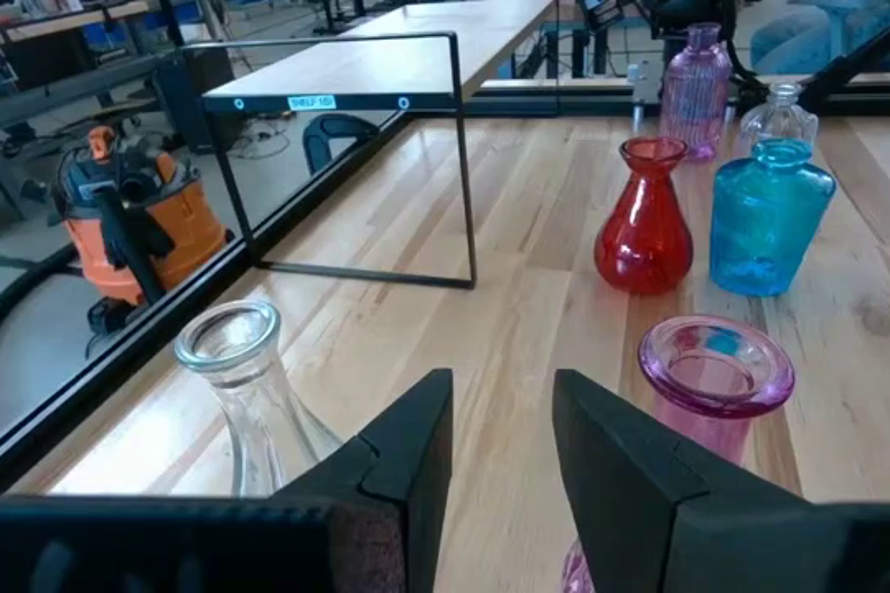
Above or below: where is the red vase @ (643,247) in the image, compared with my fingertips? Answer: above
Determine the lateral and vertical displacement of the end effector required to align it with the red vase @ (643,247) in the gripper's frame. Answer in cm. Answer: right 11.3; down 3.5
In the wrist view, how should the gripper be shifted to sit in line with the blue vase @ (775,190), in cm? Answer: right 18.5; up 0.8
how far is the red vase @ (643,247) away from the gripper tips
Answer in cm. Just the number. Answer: 28.6
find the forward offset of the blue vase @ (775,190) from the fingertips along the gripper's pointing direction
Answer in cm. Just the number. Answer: 23.9
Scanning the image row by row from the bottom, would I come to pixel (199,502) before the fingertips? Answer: yes
